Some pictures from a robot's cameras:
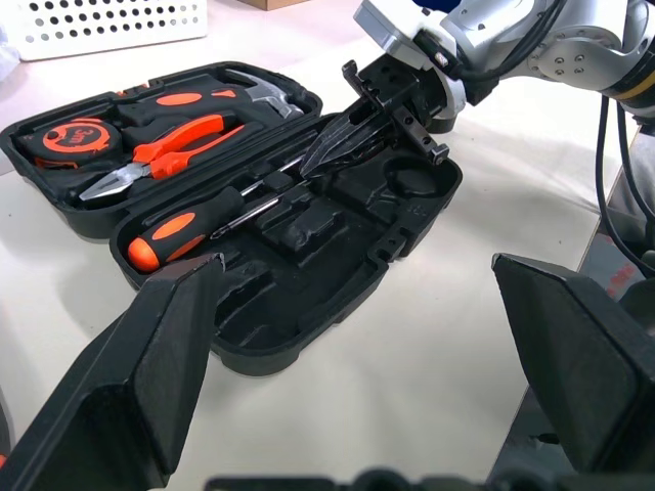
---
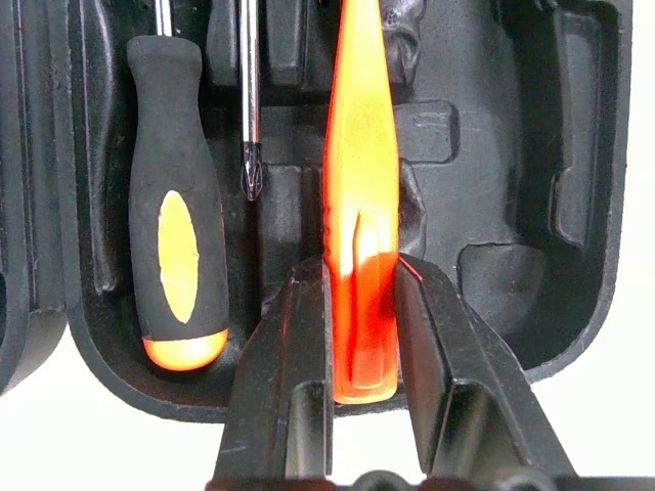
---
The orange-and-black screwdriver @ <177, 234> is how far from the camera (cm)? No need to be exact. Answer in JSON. {"estimate_cm": 10}
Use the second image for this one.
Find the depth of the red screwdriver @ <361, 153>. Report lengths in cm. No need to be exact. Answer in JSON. {"estimate_cm": 9}
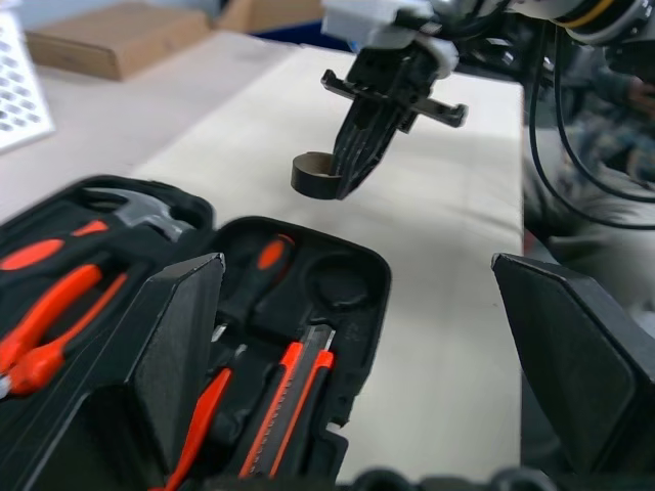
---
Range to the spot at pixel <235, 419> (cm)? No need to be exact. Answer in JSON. {"estimate_cm": 21}
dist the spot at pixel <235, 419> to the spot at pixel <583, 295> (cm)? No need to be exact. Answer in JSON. {"estimate_cm": 18}
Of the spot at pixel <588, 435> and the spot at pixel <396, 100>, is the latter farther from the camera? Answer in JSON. {"estimate": true}
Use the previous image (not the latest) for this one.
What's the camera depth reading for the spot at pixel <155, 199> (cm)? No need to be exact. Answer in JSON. {"estimate_cm": 9}
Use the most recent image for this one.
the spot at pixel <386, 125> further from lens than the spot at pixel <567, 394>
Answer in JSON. {"estimate": true}
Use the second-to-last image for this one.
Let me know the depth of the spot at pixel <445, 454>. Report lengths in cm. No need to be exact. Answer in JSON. {"estimate_cm": 7}
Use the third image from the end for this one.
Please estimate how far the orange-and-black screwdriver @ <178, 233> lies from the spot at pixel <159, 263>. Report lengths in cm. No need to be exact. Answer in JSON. {"estimate_cm": 2}
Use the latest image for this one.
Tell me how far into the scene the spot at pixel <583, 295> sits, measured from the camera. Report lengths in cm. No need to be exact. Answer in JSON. {"estimate_cm": 7}
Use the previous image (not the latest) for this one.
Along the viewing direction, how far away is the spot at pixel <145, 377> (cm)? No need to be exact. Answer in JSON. {"estimate_cm": 10}
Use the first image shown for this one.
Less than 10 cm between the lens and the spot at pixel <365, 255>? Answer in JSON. {"estimate": false}
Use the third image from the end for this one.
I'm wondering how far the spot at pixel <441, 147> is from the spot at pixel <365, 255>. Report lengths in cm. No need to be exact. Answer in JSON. {"estimate_cm": 11}
